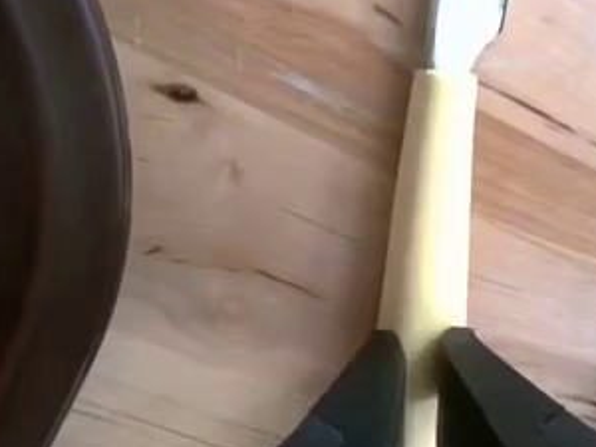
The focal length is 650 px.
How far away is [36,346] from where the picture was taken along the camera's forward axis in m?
0.100

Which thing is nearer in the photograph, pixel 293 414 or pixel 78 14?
pixel 78 14

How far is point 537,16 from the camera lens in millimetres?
111

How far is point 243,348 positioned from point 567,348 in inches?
2.65

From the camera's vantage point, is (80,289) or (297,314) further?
(297,314)

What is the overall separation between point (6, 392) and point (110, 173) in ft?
0.128

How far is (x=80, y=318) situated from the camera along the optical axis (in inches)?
3.89

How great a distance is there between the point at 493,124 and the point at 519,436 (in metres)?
0.065

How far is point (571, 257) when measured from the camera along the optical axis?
0.125 meters

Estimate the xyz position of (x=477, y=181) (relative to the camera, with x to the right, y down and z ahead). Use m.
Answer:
(0.033, -0.008, 0.117)

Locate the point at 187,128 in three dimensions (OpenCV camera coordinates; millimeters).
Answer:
(-18, -15, 107)

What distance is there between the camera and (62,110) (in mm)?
93

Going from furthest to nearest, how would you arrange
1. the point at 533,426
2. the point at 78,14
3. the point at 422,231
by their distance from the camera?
the point at 422,231 > the point at 78,14 > the point at 533,426

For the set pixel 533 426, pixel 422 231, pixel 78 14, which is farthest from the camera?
pixel 422 231

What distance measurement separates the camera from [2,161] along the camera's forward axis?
3.96 inches

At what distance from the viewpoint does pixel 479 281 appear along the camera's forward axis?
0.122 m

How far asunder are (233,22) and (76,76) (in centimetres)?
2.6

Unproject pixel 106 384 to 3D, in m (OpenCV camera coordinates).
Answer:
(-0.034, 0.029, 0.116)

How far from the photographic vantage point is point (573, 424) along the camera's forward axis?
6.7 cm

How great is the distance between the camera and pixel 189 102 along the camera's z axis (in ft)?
0.347

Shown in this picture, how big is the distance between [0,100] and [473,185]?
7.9cm
